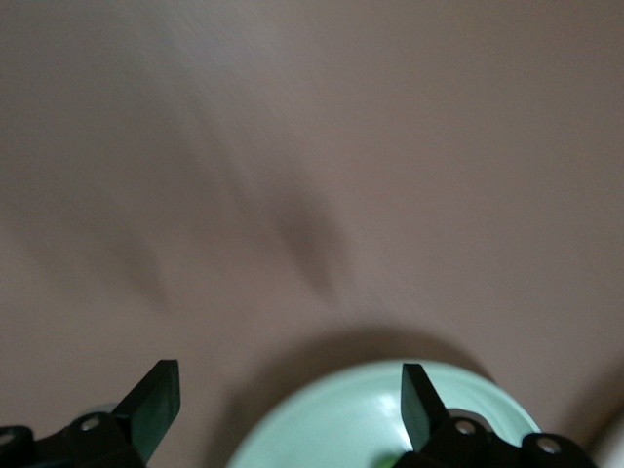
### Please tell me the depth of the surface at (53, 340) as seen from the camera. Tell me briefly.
Roughly 197 mm from the viewpoint.

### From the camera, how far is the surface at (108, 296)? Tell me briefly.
Looks like 198 mm.

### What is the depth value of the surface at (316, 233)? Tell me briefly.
Roughly 209 mm.

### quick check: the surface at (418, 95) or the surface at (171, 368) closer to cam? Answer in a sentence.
The nearer one is the surface at (171, 368).

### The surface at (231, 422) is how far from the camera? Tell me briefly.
Looks like 214 mm.

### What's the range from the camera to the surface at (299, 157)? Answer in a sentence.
Its depth is about 203 mm.

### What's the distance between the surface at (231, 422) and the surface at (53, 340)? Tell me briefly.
Approximately 105 mm.

